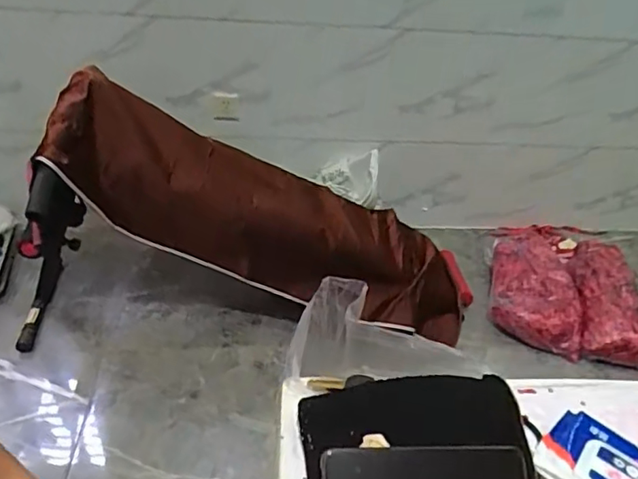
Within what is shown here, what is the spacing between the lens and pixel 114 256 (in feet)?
6.08

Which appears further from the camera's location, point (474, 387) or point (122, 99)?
point (122, 99)

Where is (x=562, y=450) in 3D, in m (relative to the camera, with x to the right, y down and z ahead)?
(0.210, 0.182, 0.472)

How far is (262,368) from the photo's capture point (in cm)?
159.7

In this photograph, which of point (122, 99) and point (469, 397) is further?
point (122, 99)

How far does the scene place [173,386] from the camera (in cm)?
149.0

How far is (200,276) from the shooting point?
5.983 feet

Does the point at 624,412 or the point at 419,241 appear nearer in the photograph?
the point at 624,412

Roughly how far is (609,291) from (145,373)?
137.1cm

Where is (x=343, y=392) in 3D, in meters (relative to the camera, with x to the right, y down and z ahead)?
(0.022, 0.140, 0.501)

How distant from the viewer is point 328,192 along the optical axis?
5.999 ft

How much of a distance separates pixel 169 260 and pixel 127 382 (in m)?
0.50

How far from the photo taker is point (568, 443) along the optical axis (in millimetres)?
485

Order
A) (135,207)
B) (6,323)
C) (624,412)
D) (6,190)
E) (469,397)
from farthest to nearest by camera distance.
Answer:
(6,190), (6,323), (135,207), (624,412), (469,397)

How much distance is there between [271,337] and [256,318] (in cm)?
8.6

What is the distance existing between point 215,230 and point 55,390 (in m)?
0.61

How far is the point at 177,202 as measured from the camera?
1400 millimetres

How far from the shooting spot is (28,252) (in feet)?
4.65

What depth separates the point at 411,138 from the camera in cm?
184.3

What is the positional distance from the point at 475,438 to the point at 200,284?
58.00 inches

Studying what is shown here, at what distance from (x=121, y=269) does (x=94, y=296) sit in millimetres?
140

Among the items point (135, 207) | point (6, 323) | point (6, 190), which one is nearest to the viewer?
point (135, 207)

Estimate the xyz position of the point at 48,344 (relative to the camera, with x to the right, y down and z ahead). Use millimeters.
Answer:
(-777, 302, 1572)
